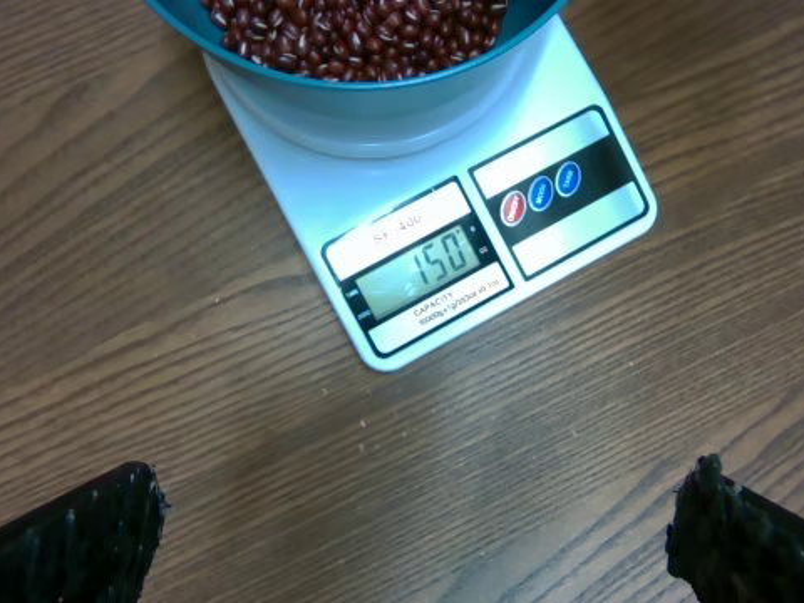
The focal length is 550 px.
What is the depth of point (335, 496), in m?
0.244
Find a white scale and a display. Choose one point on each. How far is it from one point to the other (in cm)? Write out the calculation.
White scale: pixel (443, 228), depth ~ 23.7 cm
Display: pixel (438, 260), depth ~ 23.7 cm
Difference across the image ~ 1.4 cm
Depth difference = 23.7 - 23.7 = 0.0 cm
Distance = sqrt(difference across the image**2 + depth difference**2) = sqrt(1.4**2 + 0.0**2) = 1.4 cm
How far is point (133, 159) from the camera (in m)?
0.252
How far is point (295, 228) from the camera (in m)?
0.232
